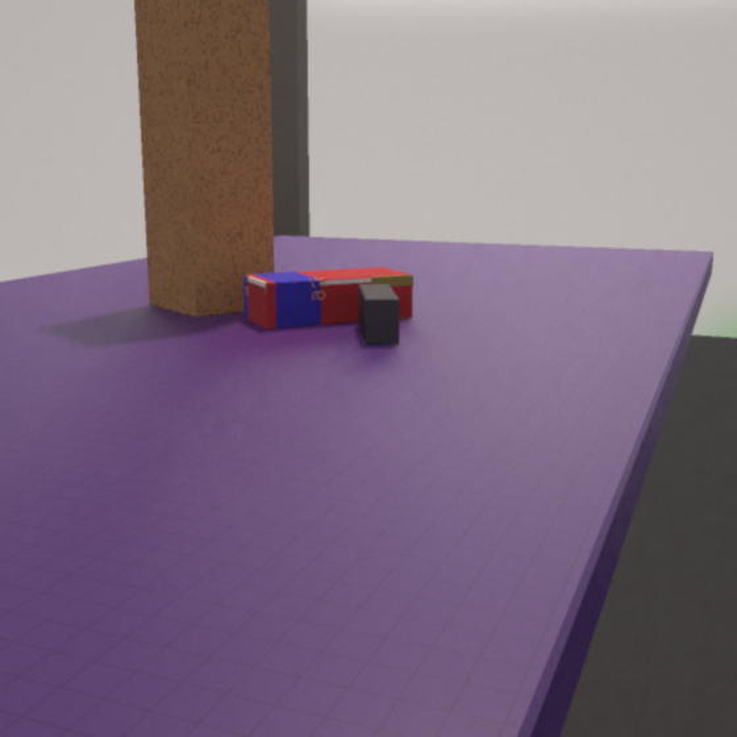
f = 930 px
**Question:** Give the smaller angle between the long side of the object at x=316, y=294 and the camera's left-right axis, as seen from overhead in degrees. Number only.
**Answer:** 25

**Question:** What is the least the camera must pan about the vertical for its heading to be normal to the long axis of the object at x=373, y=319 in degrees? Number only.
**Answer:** 86

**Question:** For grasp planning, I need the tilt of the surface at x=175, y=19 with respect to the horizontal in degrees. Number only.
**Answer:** 90

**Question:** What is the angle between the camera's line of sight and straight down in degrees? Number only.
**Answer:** 77

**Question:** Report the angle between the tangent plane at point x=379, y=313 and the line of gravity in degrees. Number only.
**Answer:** 0

